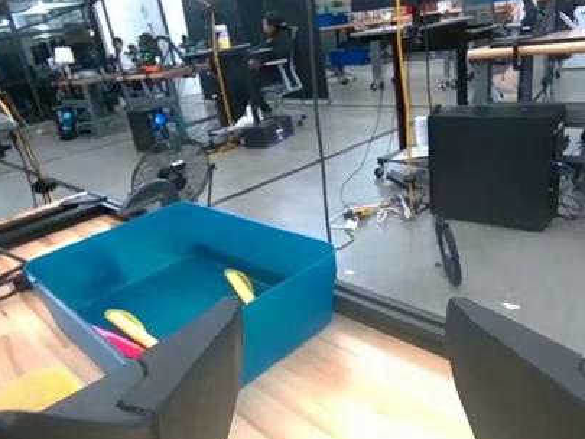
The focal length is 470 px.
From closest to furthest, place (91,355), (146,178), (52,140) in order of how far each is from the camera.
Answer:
(91,355) < (146,178) < (52,140)

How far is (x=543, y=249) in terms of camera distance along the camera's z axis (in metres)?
2.158

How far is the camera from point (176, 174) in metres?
3.030

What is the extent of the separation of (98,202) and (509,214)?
2.087 metres

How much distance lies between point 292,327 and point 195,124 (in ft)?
18.502

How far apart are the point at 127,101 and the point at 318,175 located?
2964mm

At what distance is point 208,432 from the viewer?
0.077 m

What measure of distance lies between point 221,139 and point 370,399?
4.995m

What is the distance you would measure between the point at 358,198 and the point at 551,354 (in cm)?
304.2

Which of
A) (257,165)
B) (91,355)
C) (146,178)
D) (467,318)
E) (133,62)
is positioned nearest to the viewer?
(467,318)

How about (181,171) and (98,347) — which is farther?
(181,171)

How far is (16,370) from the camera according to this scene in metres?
0.406

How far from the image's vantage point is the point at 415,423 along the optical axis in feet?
0.950

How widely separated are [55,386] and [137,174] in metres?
2.890

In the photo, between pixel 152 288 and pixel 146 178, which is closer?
pixel 152 288

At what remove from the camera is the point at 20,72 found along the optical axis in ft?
18.798

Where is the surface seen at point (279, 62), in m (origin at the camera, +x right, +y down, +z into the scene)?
(-0.132, -1.636, 4.987)

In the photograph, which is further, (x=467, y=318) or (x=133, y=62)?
(x=133, y=62)

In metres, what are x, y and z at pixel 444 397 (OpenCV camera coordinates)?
(0.101, 0.119, 0.305)

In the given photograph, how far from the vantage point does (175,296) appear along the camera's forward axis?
49.2cm

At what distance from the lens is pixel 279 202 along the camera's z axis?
10.795 feet

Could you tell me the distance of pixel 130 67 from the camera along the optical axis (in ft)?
17.529

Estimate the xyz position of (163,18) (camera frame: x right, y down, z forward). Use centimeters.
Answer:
(-139.0, -218.1, 519.5)
